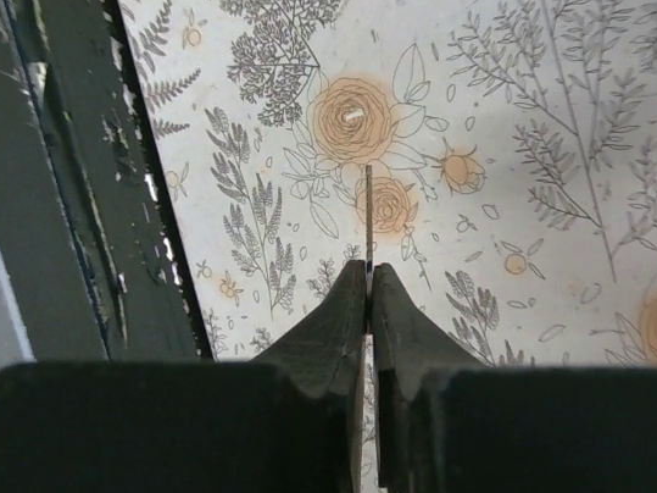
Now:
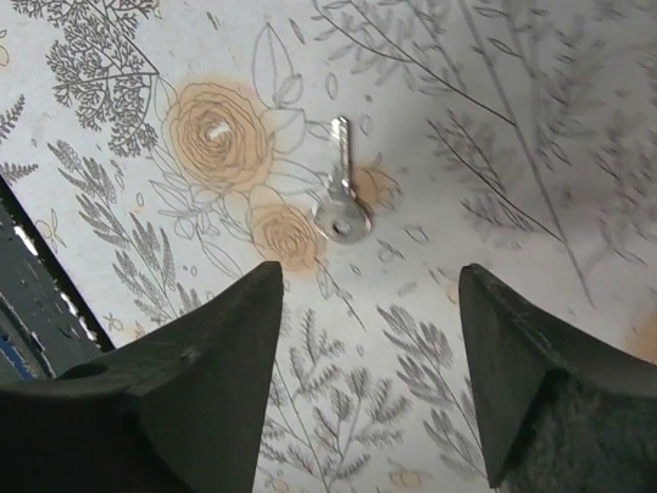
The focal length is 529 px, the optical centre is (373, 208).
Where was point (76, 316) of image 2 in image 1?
[170, 261]
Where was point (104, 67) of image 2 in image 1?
[276, 57]
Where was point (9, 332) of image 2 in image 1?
[96, 272]
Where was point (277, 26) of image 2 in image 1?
[421, 46]
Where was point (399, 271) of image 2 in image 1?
[470, 241]
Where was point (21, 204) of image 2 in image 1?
[160, 155]
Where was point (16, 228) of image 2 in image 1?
[147, 176]
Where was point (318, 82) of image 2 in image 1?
[441, 88]
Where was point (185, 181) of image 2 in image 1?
[314, 150]
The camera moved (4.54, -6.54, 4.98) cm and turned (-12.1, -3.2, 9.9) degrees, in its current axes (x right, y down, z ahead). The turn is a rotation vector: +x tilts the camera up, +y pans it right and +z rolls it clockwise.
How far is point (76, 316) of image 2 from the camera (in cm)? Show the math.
Match in image 1: (170, 261)
Lens distortion: small
Without the rotation = (170, 261) rotated by (12.1, 3.2, -9.9) degrees = (206, 180)
Disparity in y = 180 - 316 = -136 px
Pixels from centre = 180 - 208 = -28 px
Depth = (focal length × move down - pixels from centre × move ahead) / disparity = (529 × (-6.54) - (-28) × 4.98) / (-136) = (-3459.66 - (-139.44)) / (-136) = -3320.22 / (-136) = 24.4 cm
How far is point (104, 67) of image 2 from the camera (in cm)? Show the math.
Match in image 1: (276, 57)
Lens distortion: small
Without the rotation = (276, 57) rotated by (12.1, 3.2, -9.9) degrees = (263, -52)
Disparity in x = 263 - 104 = 159 px
Pixels from centre = 263 - 373 = -110 px
Depth = (focal length × move right - pixels from centre × move ahead) / disparity = (529 × 4.54 - (-110) × 4.98) / 159 = (2401.66 - (-547.8)) / 159 = 2949.46 / 159 = 18.6 cm
